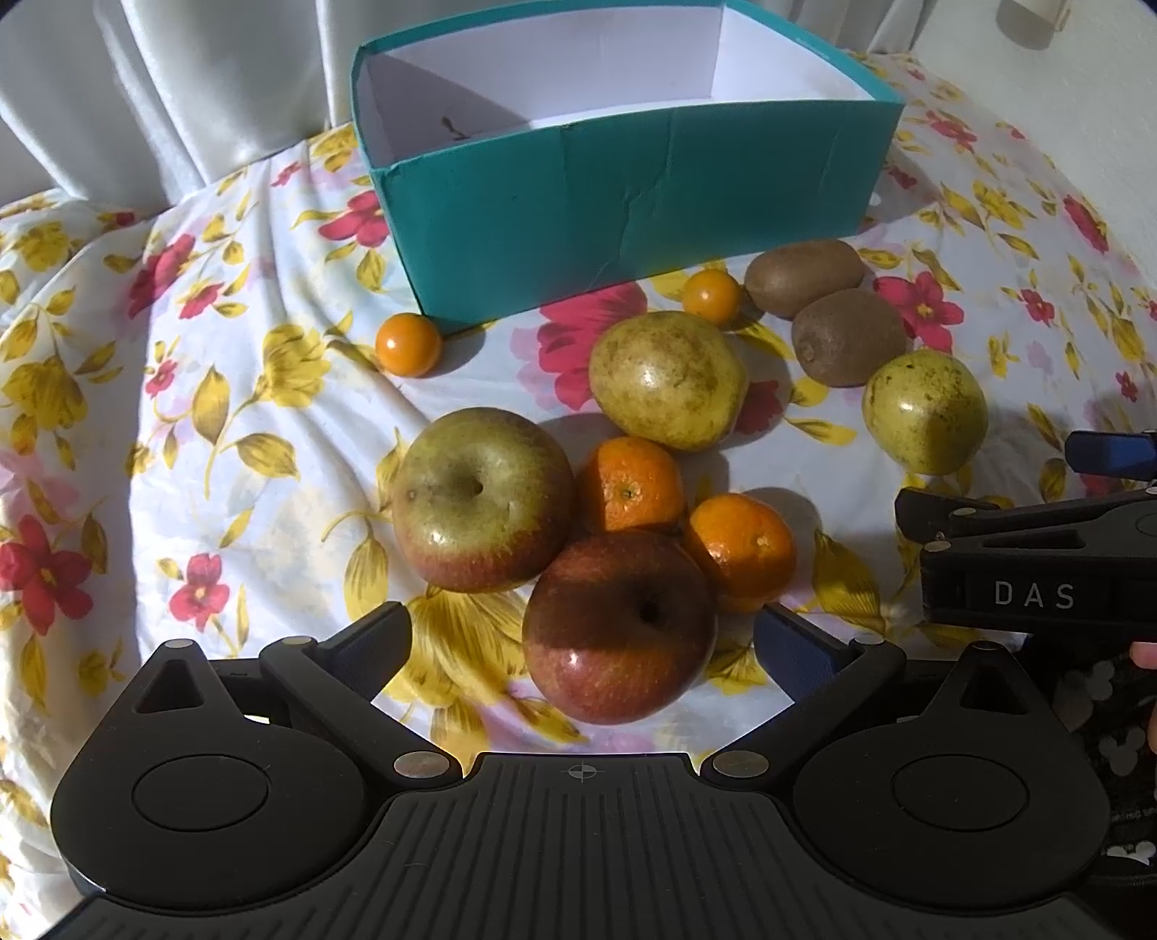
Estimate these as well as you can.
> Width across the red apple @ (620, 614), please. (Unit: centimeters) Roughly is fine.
about 6 cm
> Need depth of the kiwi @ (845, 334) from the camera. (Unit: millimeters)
about 224 mm
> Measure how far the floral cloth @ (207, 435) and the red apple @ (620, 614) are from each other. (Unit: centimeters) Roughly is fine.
about 25 cm
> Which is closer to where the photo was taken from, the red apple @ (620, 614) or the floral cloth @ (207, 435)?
the red apple
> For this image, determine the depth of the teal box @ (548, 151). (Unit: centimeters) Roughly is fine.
about 19 cm
